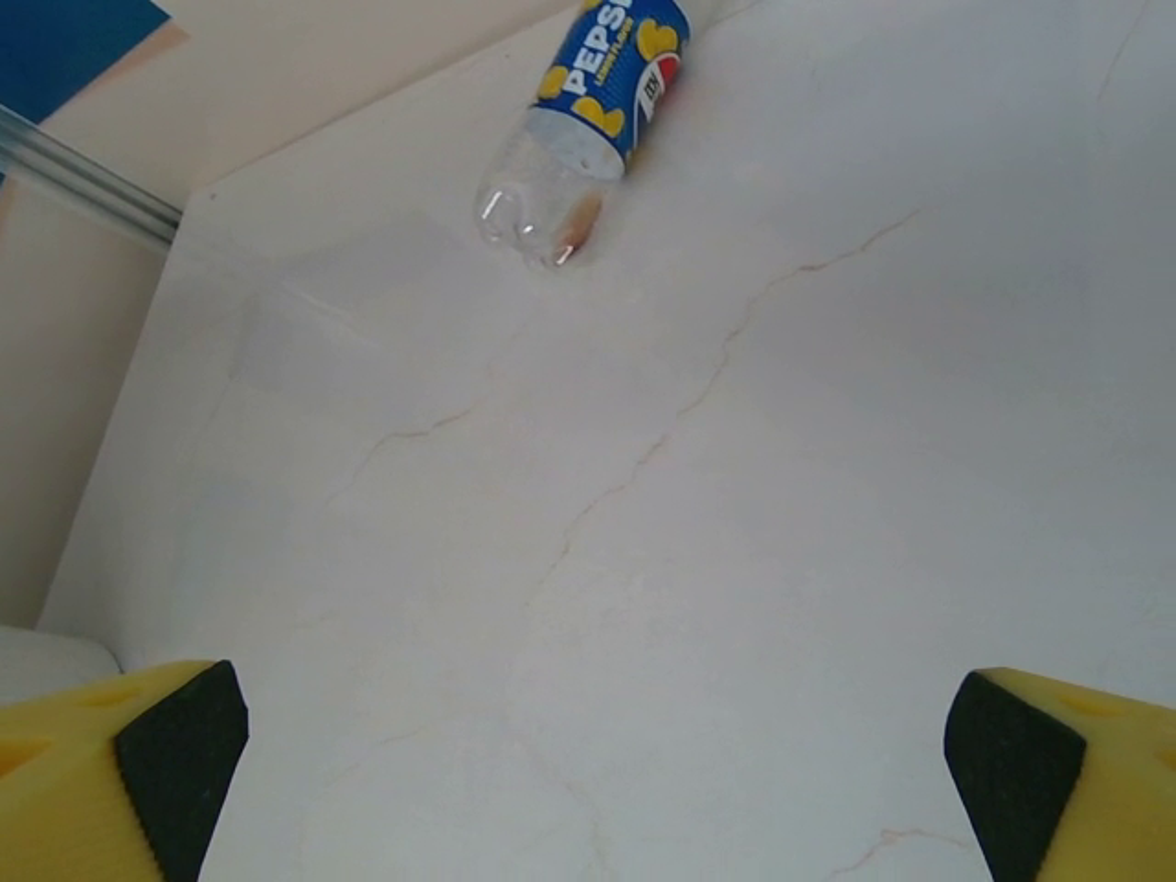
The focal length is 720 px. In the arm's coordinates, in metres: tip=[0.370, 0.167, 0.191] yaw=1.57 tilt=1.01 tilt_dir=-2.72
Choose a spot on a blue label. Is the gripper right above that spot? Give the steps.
Blue label: pixel (618, 59)
Spot straight below the gripper: (896, 736)
Offset right in the image: about -0.066 m
Offset up in the image: about 0.295 m
Image right, in the arm's axes = (cos(yaw), sin(yaw)) = (cos(1.57), sin(1.57)) = (0.001, 1.000)
Image up, in the arm's axes = (-sin(yaw), cos(yaw)) = (-1.000, 0.001)
Move = offset right * image right + offset up * image up = -0.066 * (0.001, 1.000) + 0.295 * (-1.000, 0.001) = (-0.295, -0.066) m
Target = tip + move = (0.370, 0.167) + (-0.295, -0.066) = (0.075, 0.101) m
Length of the move = sqrt((-0.295)^2 + (-0.066)^2) = 0.302 m
Lined up (within 0.02 m)? 0.302 >= 0.02, so no
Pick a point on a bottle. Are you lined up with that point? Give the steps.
Bottle: pixel (554, 175)
Spot straight below the gripper: (896, 736)
Offset right in the image: about -0.105 m
Offset up in the image: about 0.246 m
Image right, in the arm's axes = (cos(yaw), sin(yaw)) = (cos(1.57), sin(1.57)) = (0.001, 1.000)
Image up, in the arm's axes = (-sin(yaw), cos(yaw)) = (-1.000, 0.001)
Move = offset right * image right + offset up * image up = -0.105 * (0.001, 1.000) + 0.246 * (-1.000, 0.001) = (-0.246, -0.105) m
Target = tip + move = (0.370, 0.167) + (-0.246, -0.105) = (0.124, 0.062) m
Length of the move = sqrt((-0.246)^2 + (-0.105)^2) = 0.267 m
Lined up (within 0.02 m)? 0.267 >= 0.02, so no
